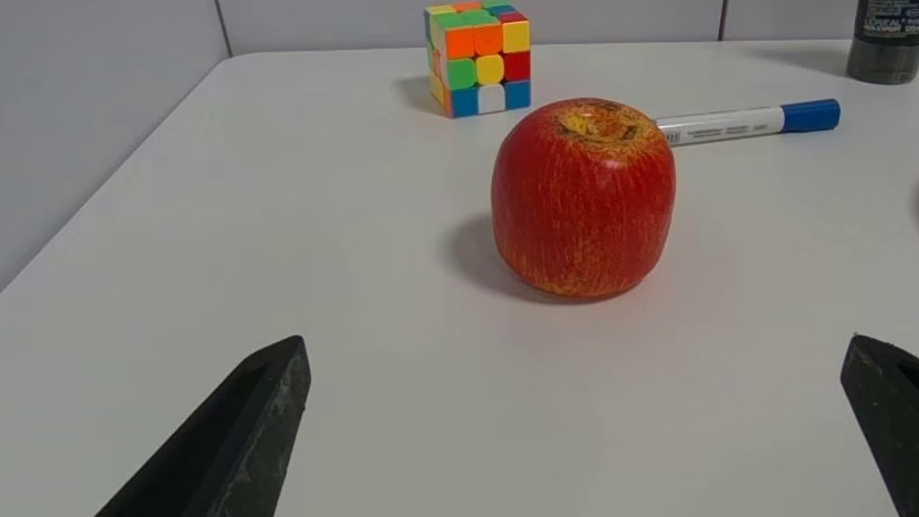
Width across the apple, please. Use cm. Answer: about 7.8 centimetres
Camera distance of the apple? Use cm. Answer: about 29.2 centimetres
